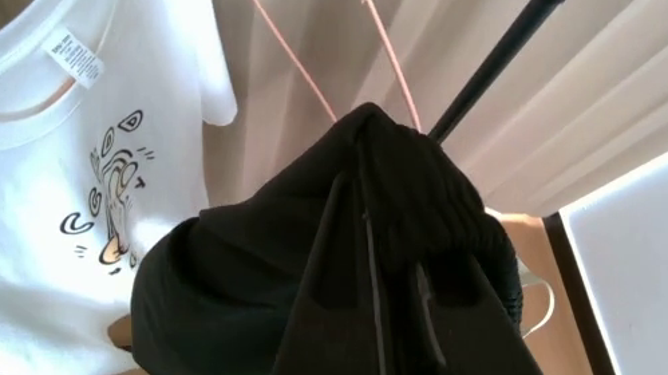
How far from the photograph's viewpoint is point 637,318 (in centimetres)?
132.6

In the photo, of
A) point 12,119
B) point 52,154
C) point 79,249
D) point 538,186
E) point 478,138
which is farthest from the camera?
point 538,186

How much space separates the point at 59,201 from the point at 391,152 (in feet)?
1.313

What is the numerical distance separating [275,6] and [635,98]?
86.0 centimetres

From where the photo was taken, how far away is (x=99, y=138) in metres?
0.470

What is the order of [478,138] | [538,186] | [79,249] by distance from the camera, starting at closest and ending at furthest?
[79,249]
[478,138]
[538,186]

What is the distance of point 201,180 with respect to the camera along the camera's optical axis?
0.892 m

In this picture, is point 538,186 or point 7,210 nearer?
point 7,210

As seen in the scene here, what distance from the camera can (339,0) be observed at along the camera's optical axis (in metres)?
0.641

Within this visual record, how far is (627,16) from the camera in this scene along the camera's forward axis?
721 mm

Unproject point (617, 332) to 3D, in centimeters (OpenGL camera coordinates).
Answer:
(93.8, -47.9, -139.4)

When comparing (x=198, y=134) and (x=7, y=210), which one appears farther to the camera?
(x=198, y=134)

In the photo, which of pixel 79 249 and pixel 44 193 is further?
pixel 79 249

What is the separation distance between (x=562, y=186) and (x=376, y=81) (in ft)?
3.257

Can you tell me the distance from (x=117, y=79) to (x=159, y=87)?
3.54 inches

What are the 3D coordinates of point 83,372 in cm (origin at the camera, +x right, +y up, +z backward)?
(-34.2, -25.4, -60.3)

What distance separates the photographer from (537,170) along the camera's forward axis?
1.334m

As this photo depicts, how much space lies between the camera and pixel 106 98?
440 millimetres

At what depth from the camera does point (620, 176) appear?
1388 millimetres

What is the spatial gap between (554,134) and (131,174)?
997 mm

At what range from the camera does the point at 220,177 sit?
1.081 metres

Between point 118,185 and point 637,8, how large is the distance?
85.0 cm

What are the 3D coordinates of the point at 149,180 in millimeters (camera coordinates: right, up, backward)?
(-278, 11, -675)
